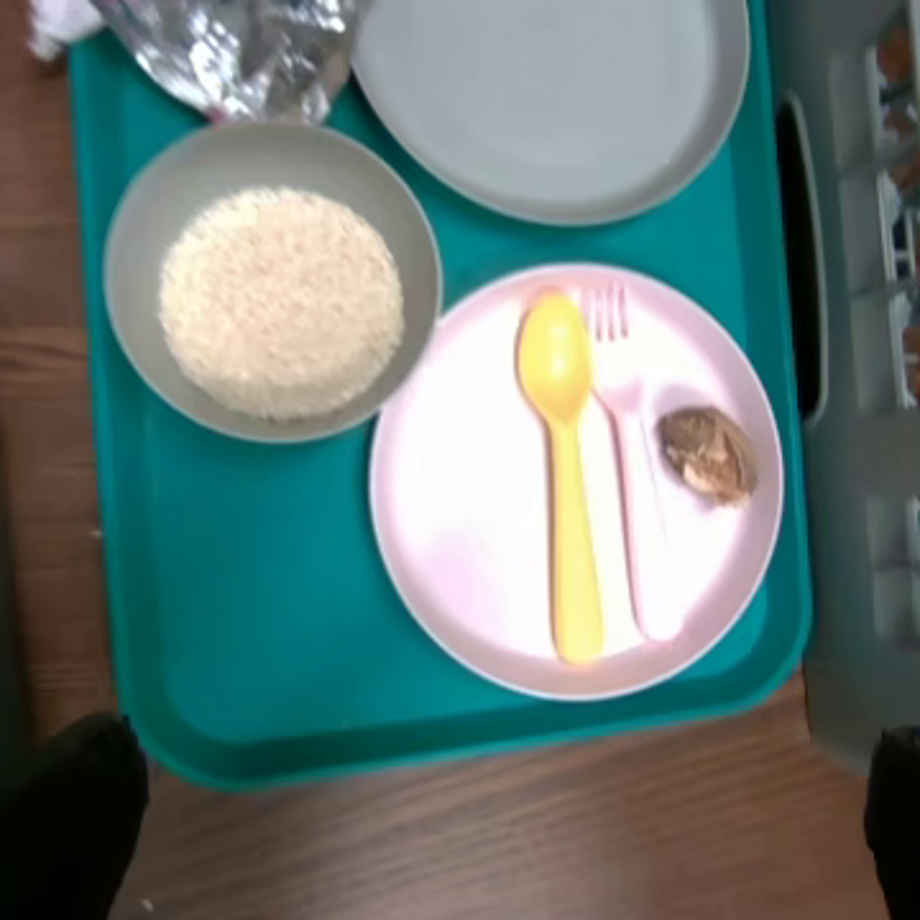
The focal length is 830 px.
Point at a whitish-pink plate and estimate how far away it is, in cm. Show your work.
Location: (458, 456)
Edges: (465, 662), (697, 304)
Span in the image = √((697 - 465)² + (662 - 304)²) = 427 px
True span ≈ 18.6 cm
Distance = focal length · true span / span in the image = 830 · 18.6 / 427 = 36.2 cm
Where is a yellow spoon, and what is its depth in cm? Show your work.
Location: (553, 346)
Edges: (552, 292), (567, 660)
Span in the image = √((567 - 552)² + (660 - 292)²) = 368 px
True span ≈ 16.0 cm
Distance = focal length · true span / span in the image = 830 · 16.0 / 368 = 36.1 cm
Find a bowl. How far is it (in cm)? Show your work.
Location: (231, 157)
Edges: (106, 282), (440, 282)
Span in the image = 440 - 106 = 334 px
True span ≈ 12.1 cm
Distance = focal length · true span / span in the image = 830 · 12.1 / 334 = 30.1 cm
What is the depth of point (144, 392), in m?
0.336
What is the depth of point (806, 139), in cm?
37.2
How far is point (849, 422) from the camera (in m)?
0.360
